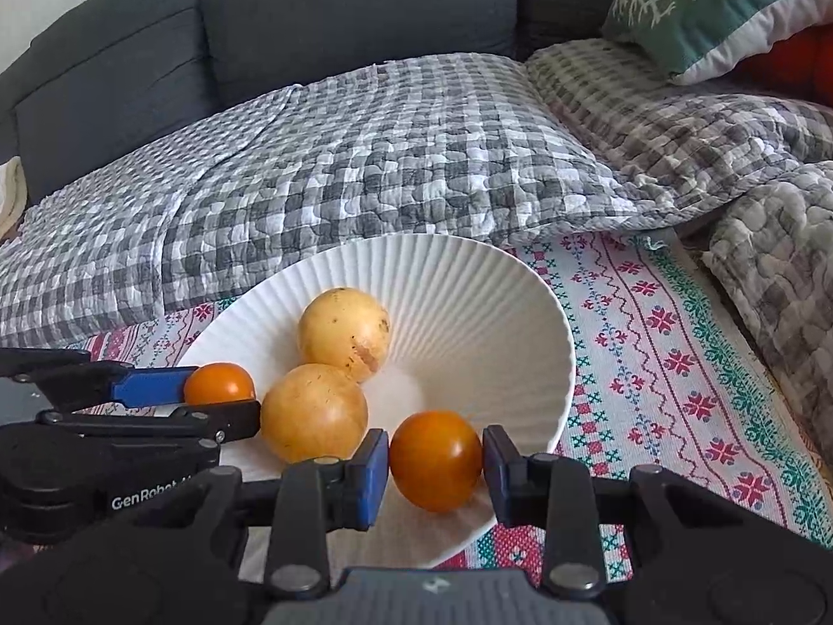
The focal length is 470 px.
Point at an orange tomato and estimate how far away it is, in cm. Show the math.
Pixel: (435, 453)
Edges: (435, 411), (435, 512)
Size in the image = 512 - 411 = 101 px
True size ≈ 3.2 cm
Distance from the camera = focal length · true size / size in the image = 470 · 3.2 / 101 = 14.9 cm
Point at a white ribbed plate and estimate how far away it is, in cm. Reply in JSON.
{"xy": [481, 338], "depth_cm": 23.1}
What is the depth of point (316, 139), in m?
0.41
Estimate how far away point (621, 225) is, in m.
0.26
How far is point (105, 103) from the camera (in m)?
0.71
